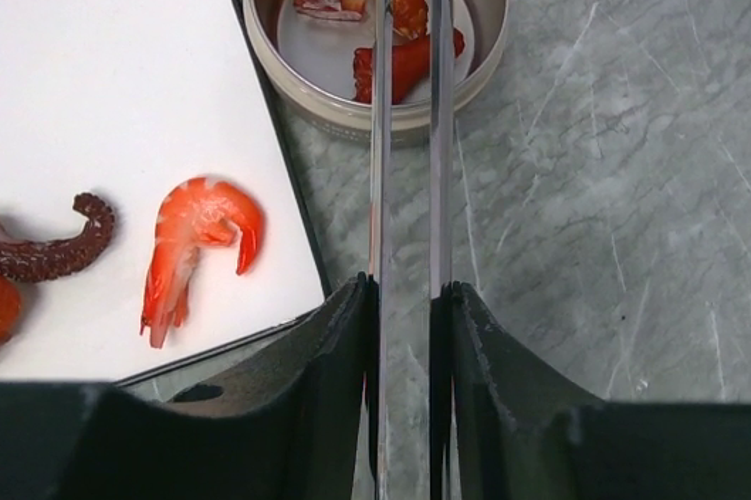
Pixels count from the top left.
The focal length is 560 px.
How far is the orange shrimp at pixel x=198, y=215 laterally from where the fingertips are (inches)? Tell me briefly. 3.9 inches left, more or less.
How far is the orange shrimp at pixel x=198, y=215 from me, looking through this camera (inches)? Tell me briefly. 9.5 inches from the camera.
